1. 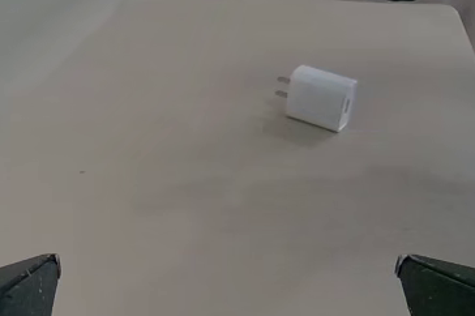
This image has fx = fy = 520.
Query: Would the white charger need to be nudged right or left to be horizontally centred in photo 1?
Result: Left
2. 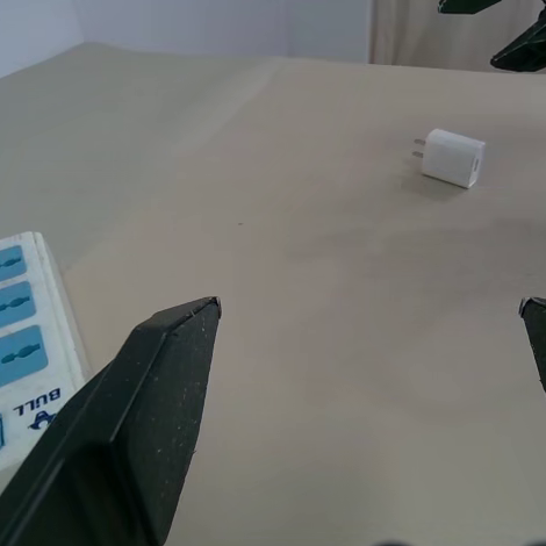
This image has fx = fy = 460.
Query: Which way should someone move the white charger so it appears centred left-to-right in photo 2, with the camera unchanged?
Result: Left
